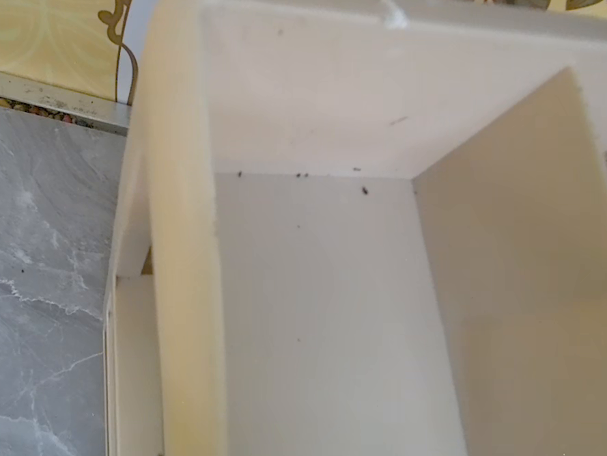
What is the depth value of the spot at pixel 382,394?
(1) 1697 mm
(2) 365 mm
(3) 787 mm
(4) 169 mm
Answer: (4)
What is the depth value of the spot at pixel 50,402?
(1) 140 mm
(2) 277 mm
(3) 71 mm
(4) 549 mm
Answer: (2)
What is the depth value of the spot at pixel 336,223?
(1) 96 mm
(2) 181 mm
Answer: (2)
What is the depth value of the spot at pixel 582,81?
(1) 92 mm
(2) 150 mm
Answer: (2)
